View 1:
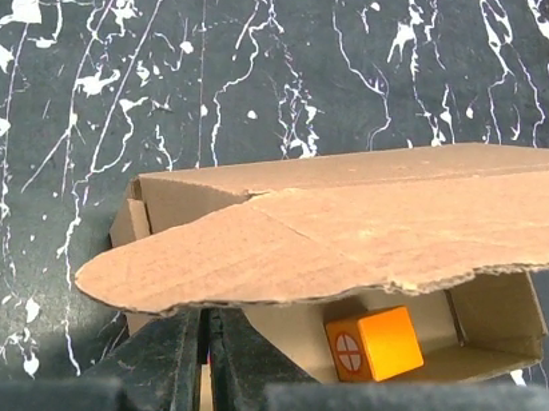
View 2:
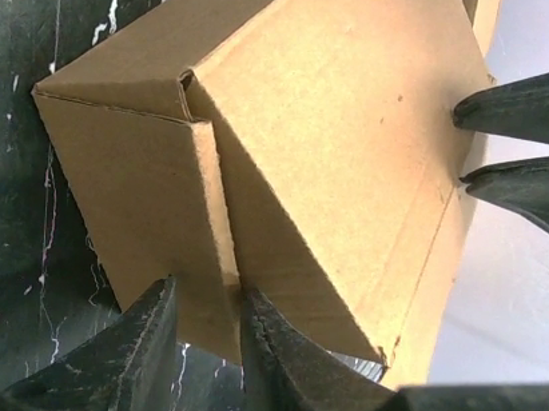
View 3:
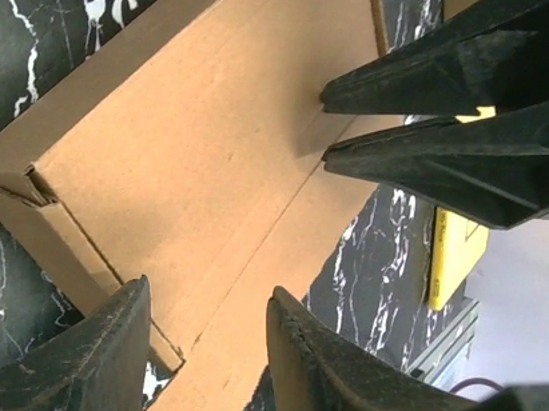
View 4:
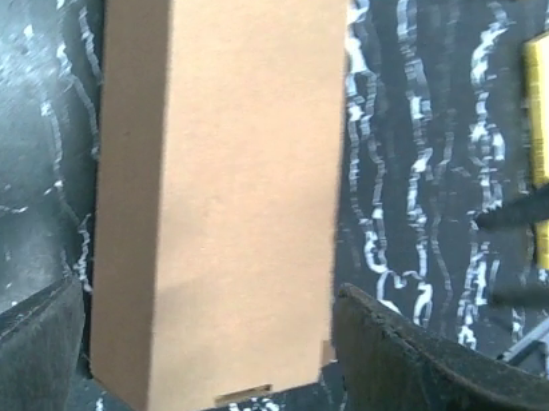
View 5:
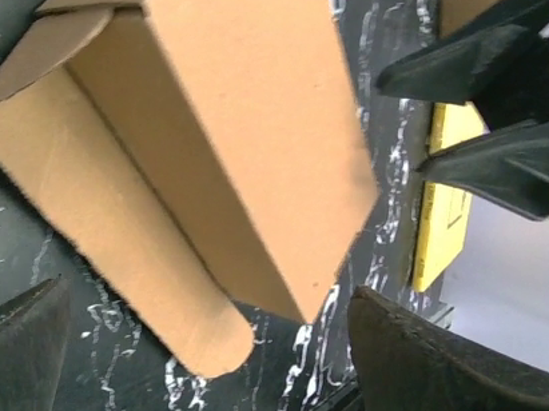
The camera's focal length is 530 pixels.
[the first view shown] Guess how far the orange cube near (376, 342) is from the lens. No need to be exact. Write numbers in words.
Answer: Twenty-four centimetres
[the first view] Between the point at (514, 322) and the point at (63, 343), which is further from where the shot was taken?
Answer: The point at (514, 322)
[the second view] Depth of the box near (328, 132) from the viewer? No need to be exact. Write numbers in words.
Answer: Fourteen centimetres
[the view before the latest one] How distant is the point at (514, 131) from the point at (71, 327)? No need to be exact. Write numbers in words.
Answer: Forty-five centimetres
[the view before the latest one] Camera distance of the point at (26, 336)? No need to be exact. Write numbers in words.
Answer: Ten centimetres
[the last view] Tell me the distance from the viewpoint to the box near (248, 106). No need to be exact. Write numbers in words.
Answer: Nineteen centimetres
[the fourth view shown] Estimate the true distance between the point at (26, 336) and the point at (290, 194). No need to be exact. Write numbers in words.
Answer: Fourteen centimetres
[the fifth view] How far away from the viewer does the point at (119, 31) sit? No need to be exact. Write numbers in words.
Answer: Fifteen centimetres
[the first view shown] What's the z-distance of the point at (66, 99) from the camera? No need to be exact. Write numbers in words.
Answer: Twenty-four centimetres
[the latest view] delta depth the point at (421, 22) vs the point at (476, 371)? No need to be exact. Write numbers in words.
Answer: Thirty-eight centimetres
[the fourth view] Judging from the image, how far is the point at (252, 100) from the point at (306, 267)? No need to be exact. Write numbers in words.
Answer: Eight centimetres
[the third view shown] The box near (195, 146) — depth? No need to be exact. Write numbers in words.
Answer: Seventeen centimetres
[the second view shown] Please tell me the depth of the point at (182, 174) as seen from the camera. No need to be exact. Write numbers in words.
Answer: Twelve centimetres
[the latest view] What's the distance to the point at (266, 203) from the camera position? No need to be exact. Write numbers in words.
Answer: Twenty-one centimetres
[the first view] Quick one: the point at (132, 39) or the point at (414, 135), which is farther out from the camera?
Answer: The point at (414, 135)
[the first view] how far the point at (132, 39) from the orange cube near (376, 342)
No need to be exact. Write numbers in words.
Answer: Nineteen centimetres
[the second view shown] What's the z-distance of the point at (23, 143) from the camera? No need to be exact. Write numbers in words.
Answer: Thirteen centimetres
